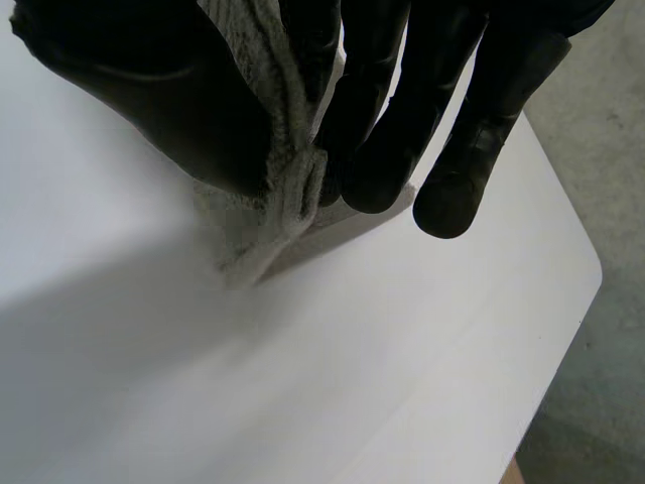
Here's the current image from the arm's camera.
larger camera distance the surface at [272, 469] or the surface at [441, 369]: The surface at [441, 369].
more distant of the surface at [562, 195] / the surface at [15, 84]: The surface at [562, 195].
line length the surface at [15, 84] to the surface at [562, 195]: 0.744 m.
the surface at [618, 316] camera distance: 0.705 m.
estimated depth of the surface at [172, 418]: 0.212 m.
range to the surface at [159, 418]: 0.209 m.
